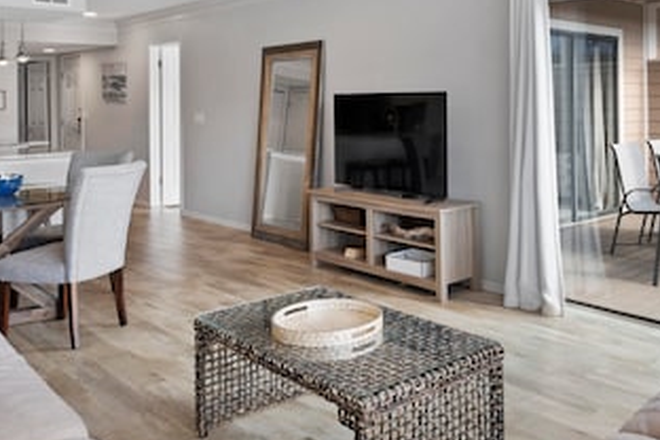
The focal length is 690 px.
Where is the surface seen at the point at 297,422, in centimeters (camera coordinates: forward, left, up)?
(300, 12, -81)

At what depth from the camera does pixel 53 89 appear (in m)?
10.4

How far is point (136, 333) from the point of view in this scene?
421 cm

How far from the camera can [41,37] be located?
347 inches

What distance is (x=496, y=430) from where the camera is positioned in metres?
2.43

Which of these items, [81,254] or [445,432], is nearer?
[445,432]

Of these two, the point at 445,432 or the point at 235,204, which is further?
the point at 235,204

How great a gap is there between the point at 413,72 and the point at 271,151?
204cm

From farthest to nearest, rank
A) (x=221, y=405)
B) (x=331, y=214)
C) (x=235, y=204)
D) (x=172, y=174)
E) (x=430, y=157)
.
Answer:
(x=172, y=174)
(x=235, y=204)
(x=331, y=214)
(x=430, y=157)
(x=221, y=405)

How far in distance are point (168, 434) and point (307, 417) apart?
540 millimetres

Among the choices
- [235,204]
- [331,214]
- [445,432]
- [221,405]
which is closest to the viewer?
[445,432]

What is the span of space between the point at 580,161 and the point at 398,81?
62.1 inches

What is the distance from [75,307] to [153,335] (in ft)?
1.44

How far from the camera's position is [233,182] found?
734cm

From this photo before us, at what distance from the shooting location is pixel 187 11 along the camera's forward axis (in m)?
7.64

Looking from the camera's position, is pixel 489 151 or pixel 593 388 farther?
pixel 489 151

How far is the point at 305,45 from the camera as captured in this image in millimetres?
6087

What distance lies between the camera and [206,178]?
7762 millimetres

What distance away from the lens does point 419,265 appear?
15.4 ft

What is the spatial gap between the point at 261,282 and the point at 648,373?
2833 mm

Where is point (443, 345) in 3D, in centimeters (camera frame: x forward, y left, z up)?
(242, -40, -43)

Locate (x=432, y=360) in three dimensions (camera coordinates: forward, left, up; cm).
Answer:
(230, -34, -45)

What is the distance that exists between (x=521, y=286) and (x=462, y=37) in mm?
1740
